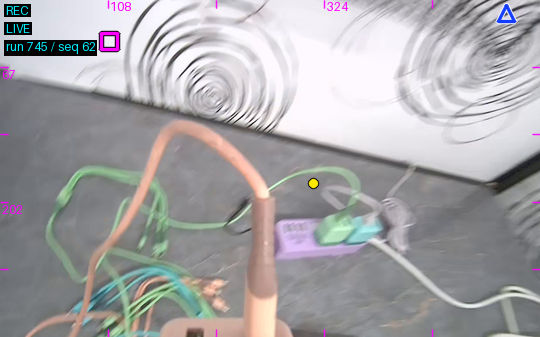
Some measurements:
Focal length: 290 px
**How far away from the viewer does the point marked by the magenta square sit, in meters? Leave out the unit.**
0.485

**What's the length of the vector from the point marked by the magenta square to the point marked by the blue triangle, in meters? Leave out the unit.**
0.632

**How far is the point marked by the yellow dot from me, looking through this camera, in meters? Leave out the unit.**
0.581

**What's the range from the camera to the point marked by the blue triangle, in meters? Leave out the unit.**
0.541

